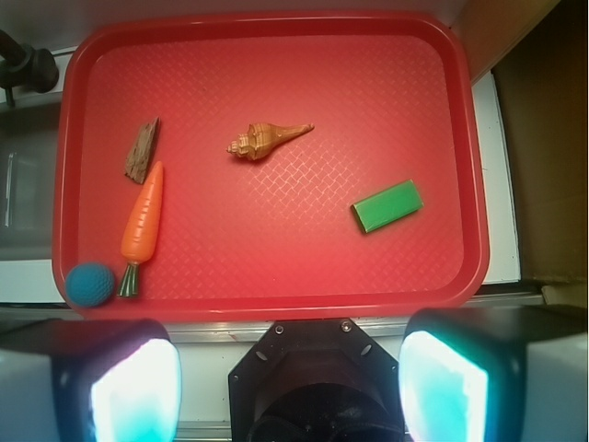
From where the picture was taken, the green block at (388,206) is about 30.6 cm away.
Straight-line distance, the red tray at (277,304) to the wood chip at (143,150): 21.2 cm.
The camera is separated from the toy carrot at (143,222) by 30.0 cm.
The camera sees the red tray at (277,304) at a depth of 29.7 cm.
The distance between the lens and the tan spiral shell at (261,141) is 30.8 cm.
